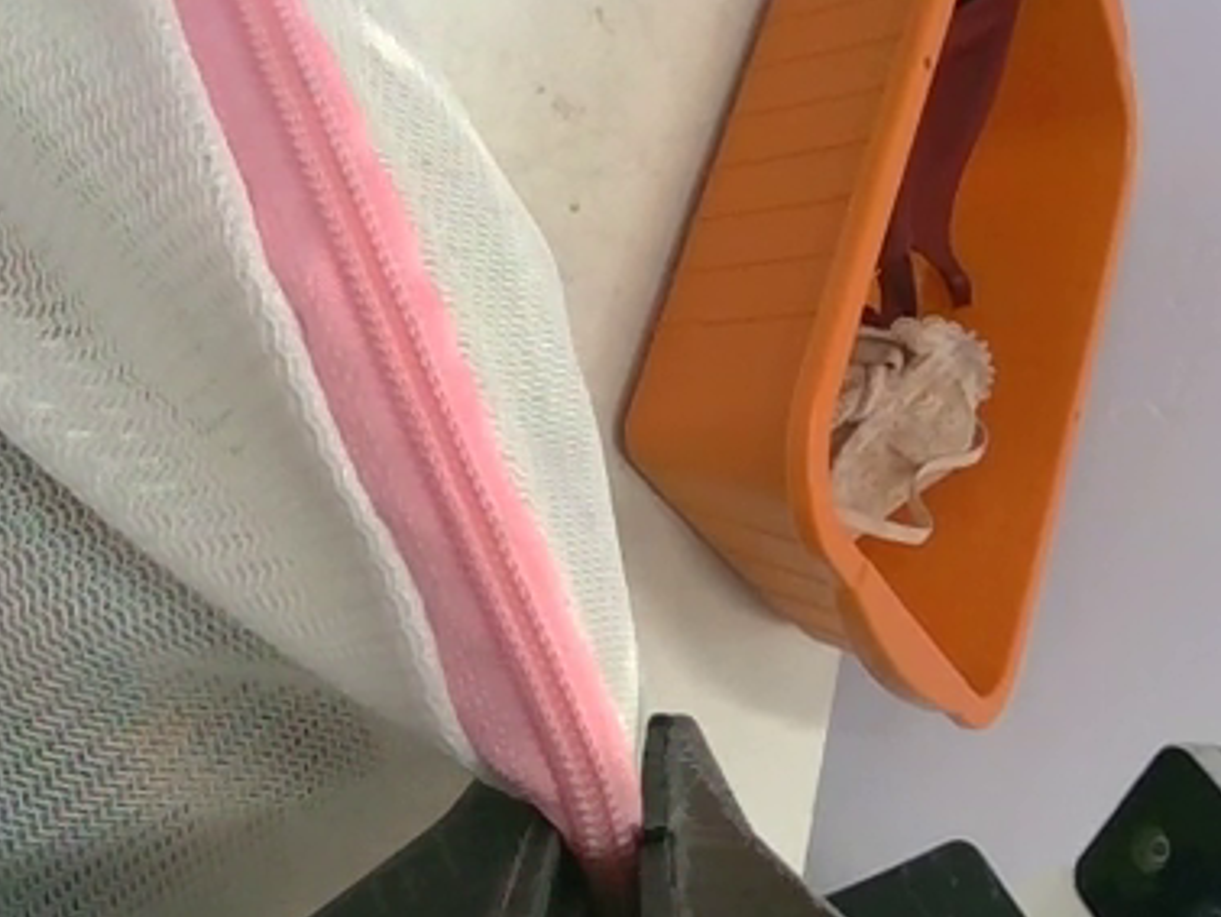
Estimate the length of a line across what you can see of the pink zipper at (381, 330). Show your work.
Actual span ≈ 1.1 cm
Edge pixels: (311, 360), (443, 305)
Span in the image = √((443 − 311)² + (360 − 305)²) = 143 px
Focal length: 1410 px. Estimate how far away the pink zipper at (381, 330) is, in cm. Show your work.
Distance = focal length × actual span / span in the image = 1410 × 1.1 / 143 = 10.8 cm
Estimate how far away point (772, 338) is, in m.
0.520
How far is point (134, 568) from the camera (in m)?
0.124
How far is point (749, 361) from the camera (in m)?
0.524
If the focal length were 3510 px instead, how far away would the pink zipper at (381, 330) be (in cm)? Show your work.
Distance = focal length × actual span / span in the image = 3510 × 1.1 / 143 = 27.0 cm
